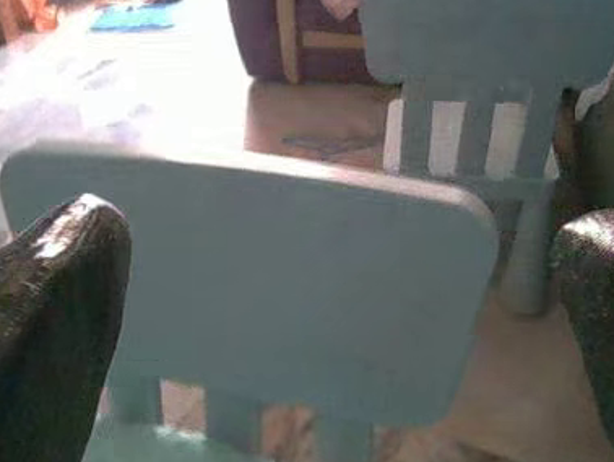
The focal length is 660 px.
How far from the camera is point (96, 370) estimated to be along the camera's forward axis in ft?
0.292

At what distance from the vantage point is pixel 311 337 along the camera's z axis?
489mm

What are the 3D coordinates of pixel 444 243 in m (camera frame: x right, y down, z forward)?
(0.088, 0.007, 0.428)

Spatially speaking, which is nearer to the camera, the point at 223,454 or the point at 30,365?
the point at 30,365

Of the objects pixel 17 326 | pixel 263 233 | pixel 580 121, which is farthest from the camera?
pixel 580 121

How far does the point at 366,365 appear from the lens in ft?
1.601

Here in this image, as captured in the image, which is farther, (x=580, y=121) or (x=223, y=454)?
(x=580, y=121)

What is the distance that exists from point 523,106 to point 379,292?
2.205 ft

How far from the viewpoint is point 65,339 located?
7.6cm

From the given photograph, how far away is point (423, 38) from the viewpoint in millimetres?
919

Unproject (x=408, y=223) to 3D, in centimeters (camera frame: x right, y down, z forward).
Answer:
(6.6, -0.6, 42.9)

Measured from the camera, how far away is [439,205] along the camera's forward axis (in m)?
0.420

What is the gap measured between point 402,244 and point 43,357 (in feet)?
1.238

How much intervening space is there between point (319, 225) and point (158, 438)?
0.216 meters

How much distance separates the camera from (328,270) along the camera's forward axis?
460 mm

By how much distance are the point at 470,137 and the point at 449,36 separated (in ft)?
0.602

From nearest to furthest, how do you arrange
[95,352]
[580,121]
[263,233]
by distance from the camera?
[95,352]
[263,233]
[580,121]

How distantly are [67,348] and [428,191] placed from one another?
37.2cm

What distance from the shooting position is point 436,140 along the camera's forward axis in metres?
1.077

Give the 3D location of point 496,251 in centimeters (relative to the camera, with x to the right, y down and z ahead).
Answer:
(12.1, 1.2, 42.5)

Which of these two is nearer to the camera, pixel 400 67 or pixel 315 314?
pixel 315 314

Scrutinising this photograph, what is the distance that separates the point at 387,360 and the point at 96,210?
16.18 inches

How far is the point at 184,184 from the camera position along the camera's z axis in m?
0.461
